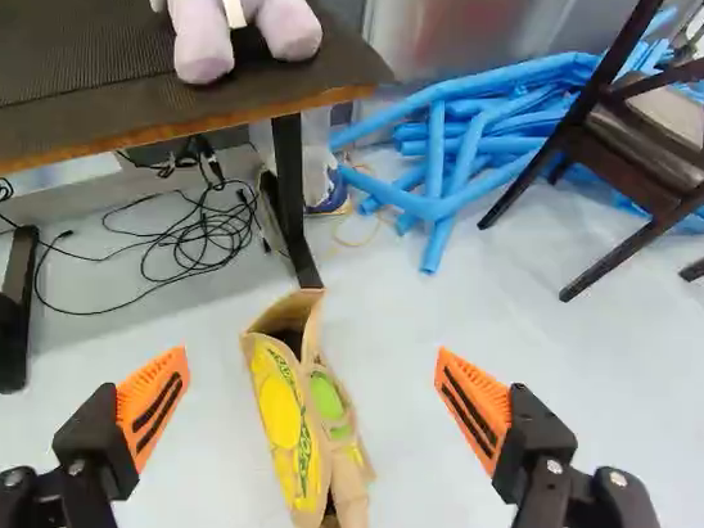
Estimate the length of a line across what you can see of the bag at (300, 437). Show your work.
True span ≈ 21.0 cm
Edges: (270, 446), (356, 423)
Span in pixels = sqrt((356 - 270)^2 + (446 - 423)^2) = 89 px
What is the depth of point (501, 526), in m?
0.702
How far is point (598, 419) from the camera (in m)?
0.816
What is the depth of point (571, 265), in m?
1.061
